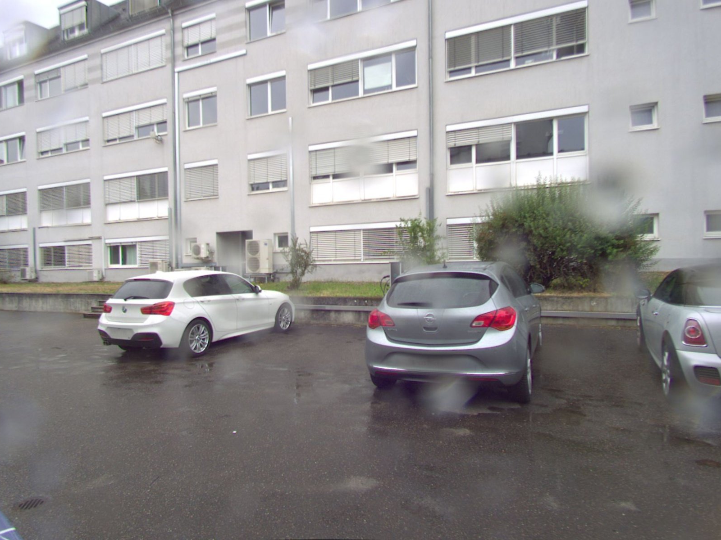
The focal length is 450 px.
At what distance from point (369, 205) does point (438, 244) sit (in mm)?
3279

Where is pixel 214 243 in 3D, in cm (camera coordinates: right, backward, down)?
(-630, -1899, -111)

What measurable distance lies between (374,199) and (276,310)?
318 inches

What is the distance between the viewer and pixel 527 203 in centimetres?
1019

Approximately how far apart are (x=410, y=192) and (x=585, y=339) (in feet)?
29.7

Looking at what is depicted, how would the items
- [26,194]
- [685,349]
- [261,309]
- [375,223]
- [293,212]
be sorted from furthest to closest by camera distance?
1. [26,194]
2. [293,212]
3. [375,223]
4. [261,309]
5. [685,349]

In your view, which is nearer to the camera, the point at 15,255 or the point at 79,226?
the point at 79,226

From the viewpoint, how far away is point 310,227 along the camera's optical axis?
17262mm

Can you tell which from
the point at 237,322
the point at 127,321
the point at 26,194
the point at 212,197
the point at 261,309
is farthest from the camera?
the point at 26,194

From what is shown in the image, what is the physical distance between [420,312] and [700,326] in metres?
2.58

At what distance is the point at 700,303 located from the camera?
14.9 ft

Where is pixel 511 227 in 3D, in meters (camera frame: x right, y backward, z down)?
(3.36, -10.38, -0.94)

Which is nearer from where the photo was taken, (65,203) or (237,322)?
(237,322)

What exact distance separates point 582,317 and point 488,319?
5384mm

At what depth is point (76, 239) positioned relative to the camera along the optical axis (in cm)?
2219

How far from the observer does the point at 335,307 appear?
10893mm

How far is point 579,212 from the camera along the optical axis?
969 cm

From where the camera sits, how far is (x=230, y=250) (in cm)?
1978

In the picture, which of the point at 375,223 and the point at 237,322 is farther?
the point at 375,223

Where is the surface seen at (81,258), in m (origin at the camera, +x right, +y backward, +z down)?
(-14.40, -22.19, -0.54)

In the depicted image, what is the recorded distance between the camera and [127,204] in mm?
20950

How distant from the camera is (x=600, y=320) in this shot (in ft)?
29.3

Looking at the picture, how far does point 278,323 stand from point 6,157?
25.2m
